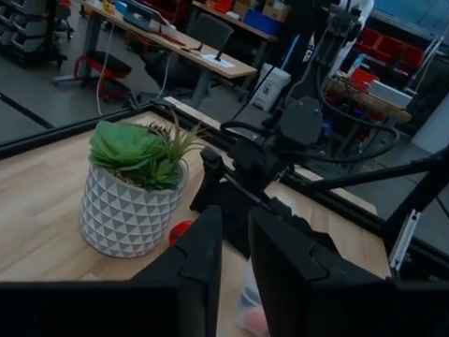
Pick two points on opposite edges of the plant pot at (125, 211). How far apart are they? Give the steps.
Physical span ≈ 12.5 cm
Edge pixels: (80, 210), (173, 212)
Apparent span = √((173 - 80)² + (212 - 210)²) = 93 px
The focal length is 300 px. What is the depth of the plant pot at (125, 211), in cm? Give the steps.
Distance from the camera = focal length · physical span / apparent span = 300 · 12.5 / 93 = 40.3 cm
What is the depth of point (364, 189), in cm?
323.1
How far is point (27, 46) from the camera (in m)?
2.842
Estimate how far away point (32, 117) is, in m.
2.207
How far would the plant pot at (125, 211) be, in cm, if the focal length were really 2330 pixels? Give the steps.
Distance from the camera = focal length · physical span / apparent span = 2330 · 12.5 / 93 = 313.2 cm
